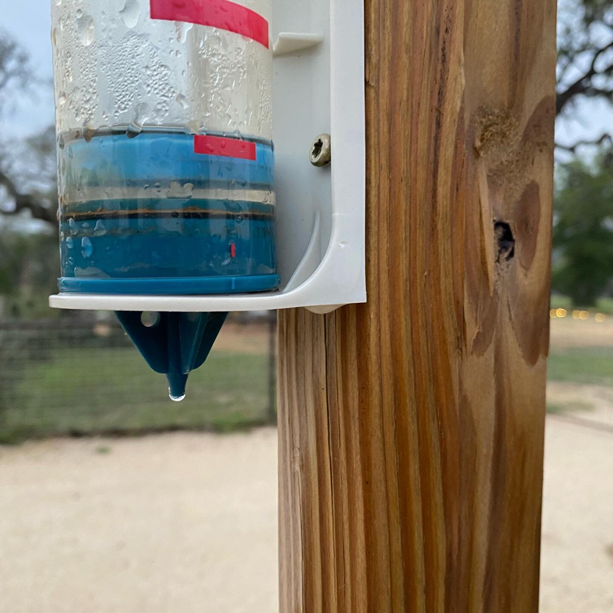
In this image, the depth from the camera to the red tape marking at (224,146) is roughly 26.3 cm.
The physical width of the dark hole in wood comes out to 0.6 cm.
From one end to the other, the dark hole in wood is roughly 1.2 cm.
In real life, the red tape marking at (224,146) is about 1.9 cm long.
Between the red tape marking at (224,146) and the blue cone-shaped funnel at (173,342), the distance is 6.2 cm.
